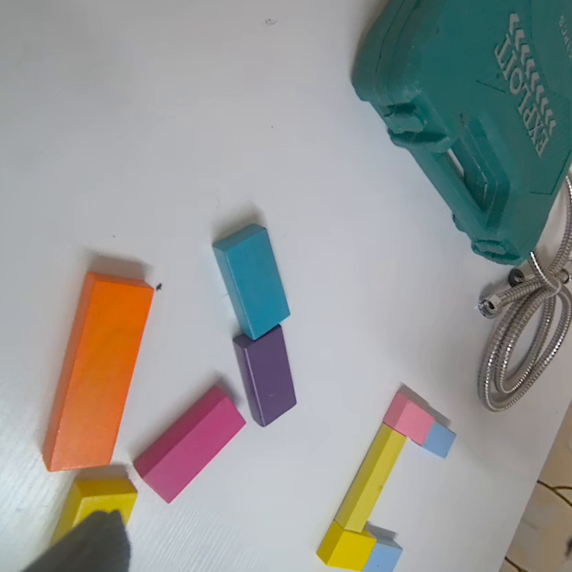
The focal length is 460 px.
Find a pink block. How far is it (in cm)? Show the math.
Location: (189, 444)
Endpoints: (172, 424), (209, 462)
Size in pixels = sqrt((209 - 172)^2 + (462 - 424)^2) = 53 px
Real size: about 3.1 cm
Distance from the camera = focal length * real size / size in pixels = 460 * 3.1 / 53 = 26.9 cm
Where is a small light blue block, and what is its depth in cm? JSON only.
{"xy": [437, 444], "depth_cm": 47.3}
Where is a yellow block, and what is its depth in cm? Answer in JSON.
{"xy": [382, 455], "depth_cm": 41.3}
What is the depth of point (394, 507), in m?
0.47
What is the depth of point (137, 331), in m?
0.23
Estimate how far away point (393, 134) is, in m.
0.33
